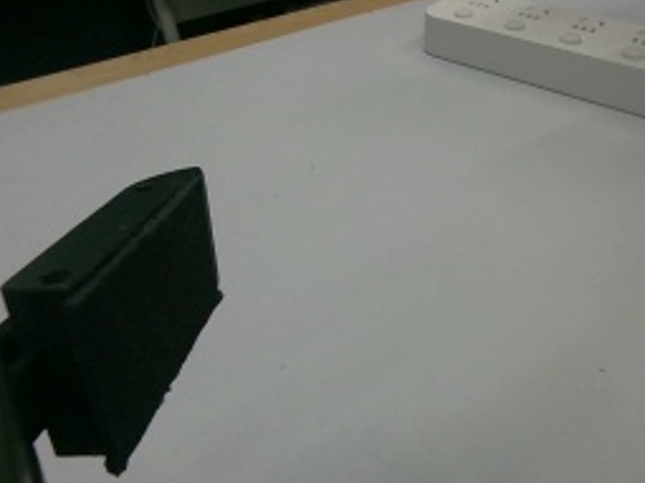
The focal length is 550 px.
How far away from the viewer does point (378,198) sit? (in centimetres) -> around 29.5 centimetres
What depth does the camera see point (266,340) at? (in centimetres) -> around 23.5 centimetres
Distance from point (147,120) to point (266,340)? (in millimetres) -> around 223 millimetres
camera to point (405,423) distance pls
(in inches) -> around 7.7 inches
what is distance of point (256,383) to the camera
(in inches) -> around 8.7 inches
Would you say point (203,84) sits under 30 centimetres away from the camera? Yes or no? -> no
